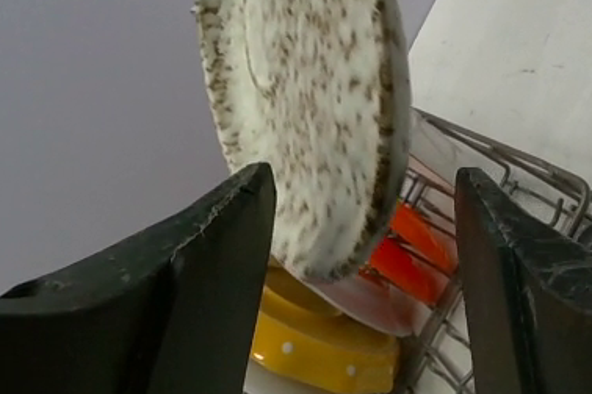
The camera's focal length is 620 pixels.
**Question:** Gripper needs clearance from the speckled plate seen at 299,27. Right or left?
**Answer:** Right

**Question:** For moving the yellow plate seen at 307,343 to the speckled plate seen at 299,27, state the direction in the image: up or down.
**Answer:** Up

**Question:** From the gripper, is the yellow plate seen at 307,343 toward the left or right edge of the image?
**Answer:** Left

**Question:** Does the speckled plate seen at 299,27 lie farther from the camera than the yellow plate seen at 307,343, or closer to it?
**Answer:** Closer

